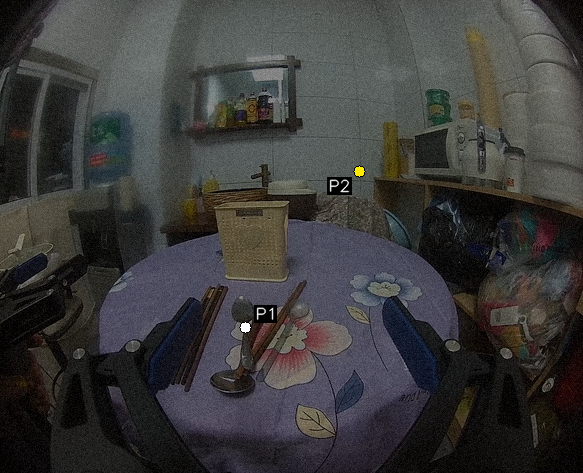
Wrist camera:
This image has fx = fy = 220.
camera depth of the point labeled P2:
146.1 cm
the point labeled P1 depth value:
29.1 cm
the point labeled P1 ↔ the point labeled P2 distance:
140.3 cm
